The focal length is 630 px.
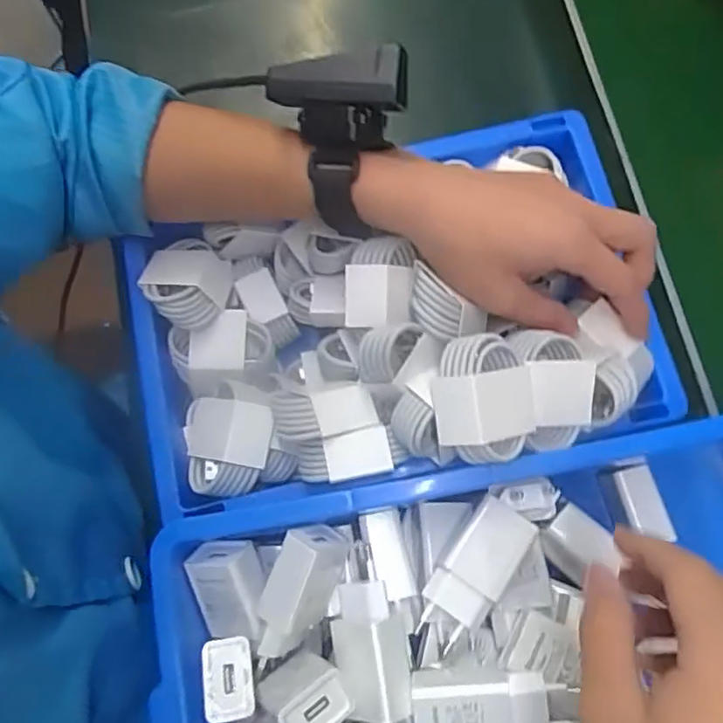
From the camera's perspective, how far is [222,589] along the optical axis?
1.094ft

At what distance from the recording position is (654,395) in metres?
0.367

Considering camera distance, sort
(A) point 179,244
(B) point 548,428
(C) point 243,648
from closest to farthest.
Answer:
(C) point 243,648 → (B) point 548,428 → (A) point 179,244

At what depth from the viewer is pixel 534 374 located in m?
0.333

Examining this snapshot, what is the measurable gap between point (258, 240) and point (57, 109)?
0.438ft

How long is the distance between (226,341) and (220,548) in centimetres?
12.6

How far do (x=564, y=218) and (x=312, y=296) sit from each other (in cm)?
16.1

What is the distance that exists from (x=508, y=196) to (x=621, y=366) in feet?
0.365

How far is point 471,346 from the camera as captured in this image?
325mm

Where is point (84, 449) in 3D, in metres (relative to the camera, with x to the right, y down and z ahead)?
(-0.159, 0.050, 0.362)

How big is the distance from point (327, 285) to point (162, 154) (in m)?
0.122

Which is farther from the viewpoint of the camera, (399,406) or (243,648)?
(399,406)

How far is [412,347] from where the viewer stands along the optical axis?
342mm

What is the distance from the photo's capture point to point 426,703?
30.4 cm

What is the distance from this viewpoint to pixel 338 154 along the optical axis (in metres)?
0.330

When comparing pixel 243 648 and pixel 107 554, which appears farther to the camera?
pixel 107 554

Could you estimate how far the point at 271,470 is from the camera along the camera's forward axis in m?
0.370

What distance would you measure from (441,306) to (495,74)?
26.5 centimetres

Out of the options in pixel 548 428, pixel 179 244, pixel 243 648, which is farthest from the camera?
pixel 179 244

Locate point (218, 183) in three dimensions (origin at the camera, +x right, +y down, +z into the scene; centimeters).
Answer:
(-8.1, -10.0, 35.6)

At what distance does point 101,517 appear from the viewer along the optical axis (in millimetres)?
353

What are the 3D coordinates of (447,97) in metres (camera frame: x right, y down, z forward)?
(0.068, -0.210, 0.500)
